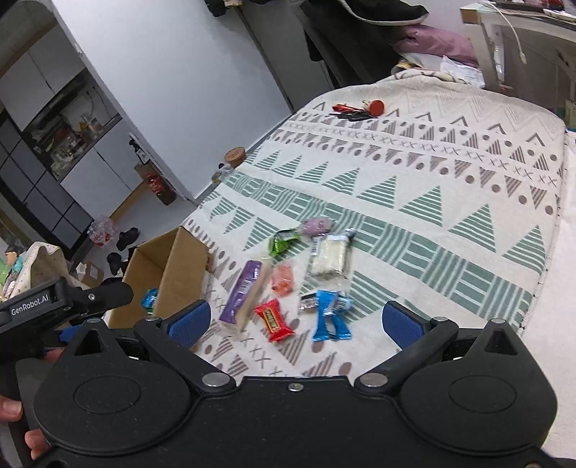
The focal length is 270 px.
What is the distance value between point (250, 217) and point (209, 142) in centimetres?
120.7

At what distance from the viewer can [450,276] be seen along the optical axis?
0.932ft

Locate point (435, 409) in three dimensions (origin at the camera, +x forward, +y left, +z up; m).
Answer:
(0.043, -0.029, -0.036)

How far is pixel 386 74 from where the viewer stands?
693mm

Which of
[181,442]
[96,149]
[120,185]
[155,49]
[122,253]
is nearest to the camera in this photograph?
[181,442]

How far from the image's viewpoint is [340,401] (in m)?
0.050

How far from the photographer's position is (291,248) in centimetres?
43.9

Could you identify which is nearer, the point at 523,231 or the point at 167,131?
the point at 523,231

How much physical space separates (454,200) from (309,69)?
1402 millimetres

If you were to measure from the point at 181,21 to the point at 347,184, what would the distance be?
1493 millimetres

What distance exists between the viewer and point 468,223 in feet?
1.018

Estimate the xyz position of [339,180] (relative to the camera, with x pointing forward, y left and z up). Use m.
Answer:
(0.488, -0.082, 0.104)

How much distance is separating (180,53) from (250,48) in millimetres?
479

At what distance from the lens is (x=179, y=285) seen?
398 mm

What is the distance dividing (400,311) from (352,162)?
445 millimetres

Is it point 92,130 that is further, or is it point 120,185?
point 120,185

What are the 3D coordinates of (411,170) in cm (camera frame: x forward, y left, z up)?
(42.1, -19.8, 11.3)

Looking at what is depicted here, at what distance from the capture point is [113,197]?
222.9 centimetres

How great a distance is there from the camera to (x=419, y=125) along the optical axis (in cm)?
48.6

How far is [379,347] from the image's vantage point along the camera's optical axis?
270 mm

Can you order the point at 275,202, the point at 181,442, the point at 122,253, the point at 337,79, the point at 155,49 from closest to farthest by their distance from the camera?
the point at 181,442 → the point at 275,202 → the point at 337,79 → the point at 155,49 → the point at 122,253

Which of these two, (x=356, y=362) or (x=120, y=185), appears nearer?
(x=356, y=362)

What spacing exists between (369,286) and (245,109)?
160.6 cm
